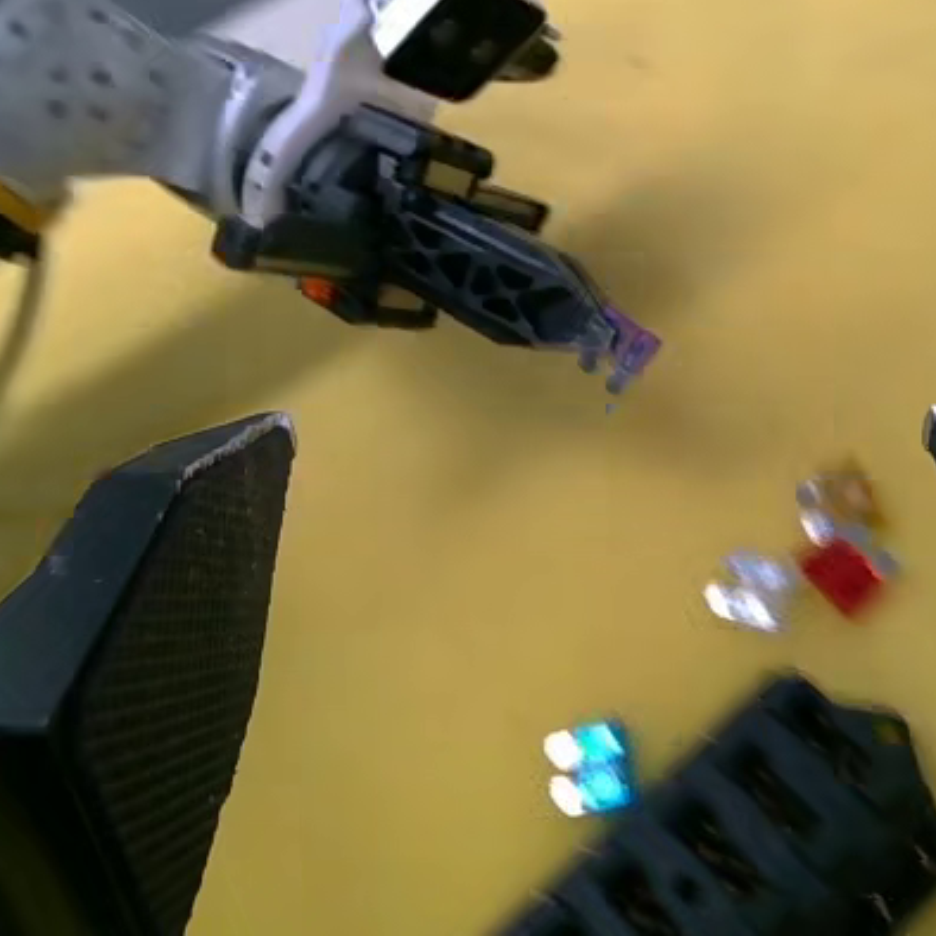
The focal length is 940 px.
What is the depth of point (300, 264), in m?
0.27
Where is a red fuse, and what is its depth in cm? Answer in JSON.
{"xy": [839, 573], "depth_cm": 23.5}
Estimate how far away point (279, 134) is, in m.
0.28
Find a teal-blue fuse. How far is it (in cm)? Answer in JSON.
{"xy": [583, 759], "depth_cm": 22.5}
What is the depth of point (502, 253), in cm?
25.9
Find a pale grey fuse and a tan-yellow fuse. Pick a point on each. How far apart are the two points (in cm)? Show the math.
Pale grey fuse: pixel (749, 592), depth ~ 24.1 cm
Tan-yellow fuse: pixel (844, 497), depth ~ 24.8 cm
Gap across the image ~ 3.6 cm
Depth gap = 24.8 - 24.1 = 0.7 cm
Straight-line distance = sqrt(gap across the image**2 + depth gap**2) = sqrt(3.6**2 + 0.7**2) = 3.7 cm
